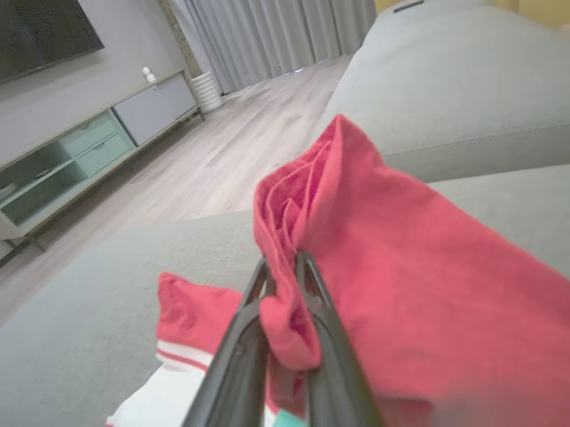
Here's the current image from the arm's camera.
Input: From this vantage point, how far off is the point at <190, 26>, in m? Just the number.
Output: 3.53
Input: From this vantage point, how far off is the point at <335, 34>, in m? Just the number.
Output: 3.24
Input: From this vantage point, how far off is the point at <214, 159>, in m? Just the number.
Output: 1.90
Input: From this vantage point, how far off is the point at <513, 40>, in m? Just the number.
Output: 0.64
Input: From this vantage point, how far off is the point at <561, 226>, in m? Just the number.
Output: 0.21
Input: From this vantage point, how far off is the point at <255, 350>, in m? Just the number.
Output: 0.07
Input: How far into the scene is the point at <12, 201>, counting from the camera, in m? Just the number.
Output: 1.62
